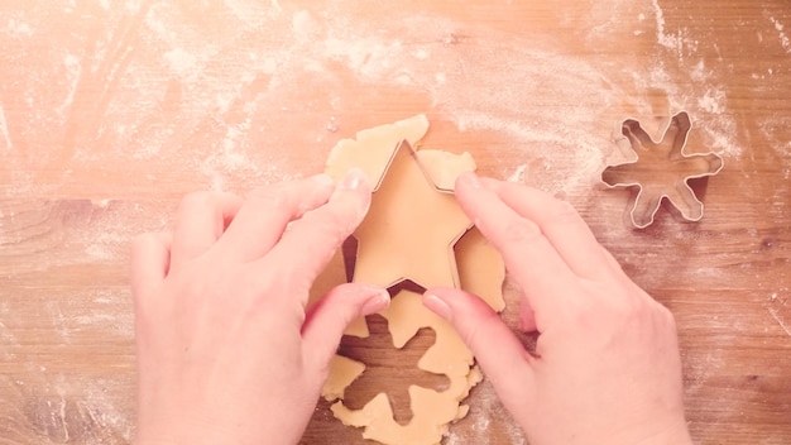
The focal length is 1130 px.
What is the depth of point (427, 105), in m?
0.563
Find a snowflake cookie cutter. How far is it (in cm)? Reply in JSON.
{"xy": [661, 171], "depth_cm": 56.0}
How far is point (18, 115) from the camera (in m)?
0.566
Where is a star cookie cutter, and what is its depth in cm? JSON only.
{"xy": [425, 218], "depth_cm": 54.3}
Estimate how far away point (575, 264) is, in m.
0.490
